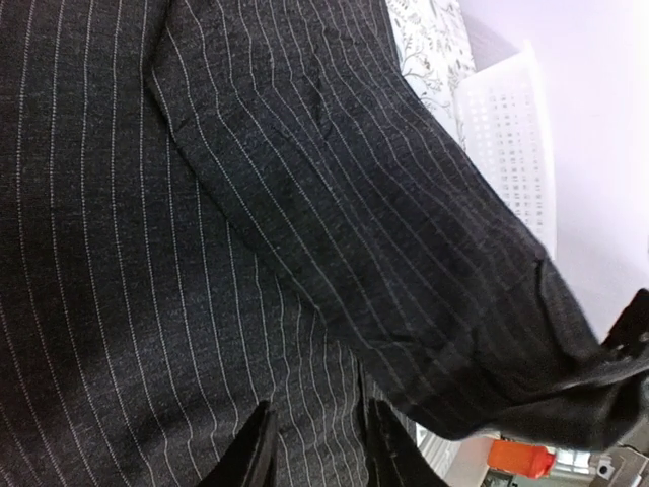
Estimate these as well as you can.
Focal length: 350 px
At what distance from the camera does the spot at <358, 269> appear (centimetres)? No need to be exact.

That's 16cm.

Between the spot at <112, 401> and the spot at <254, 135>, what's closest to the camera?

It's the spot at <112, 401>.

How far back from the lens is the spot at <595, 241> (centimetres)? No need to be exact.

Around 50cm.

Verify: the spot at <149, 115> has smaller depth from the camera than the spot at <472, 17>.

Yes

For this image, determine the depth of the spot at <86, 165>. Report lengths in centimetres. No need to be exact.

Maybe 10cm.

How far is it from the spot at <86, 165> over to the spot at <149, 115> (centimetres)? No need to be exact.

Just about 3cm.

